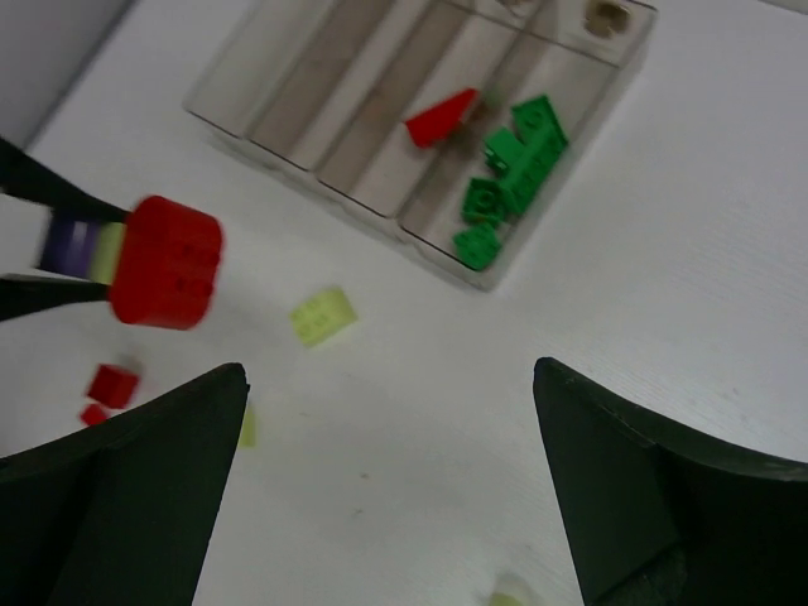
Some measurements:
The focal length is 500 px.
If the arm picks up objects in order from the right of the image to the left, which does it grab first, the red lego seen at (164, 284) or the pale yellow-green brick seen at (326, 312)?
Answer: the pale yellow-green brick
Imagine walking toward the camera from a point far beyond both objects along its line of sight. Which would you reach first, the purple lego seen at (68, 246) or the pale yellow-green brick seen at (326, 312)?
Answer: the pale yellow-green brick
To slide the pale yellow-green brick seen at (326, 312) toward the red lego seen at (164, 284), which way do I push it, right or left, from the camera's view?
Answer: left
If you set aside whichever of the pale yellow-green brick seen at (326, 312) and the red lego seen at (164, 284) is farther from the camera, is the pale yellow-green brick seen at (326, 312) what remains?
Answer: no
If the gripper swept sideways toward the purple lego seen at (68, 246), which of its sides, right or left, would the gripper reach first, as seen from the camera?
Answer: right
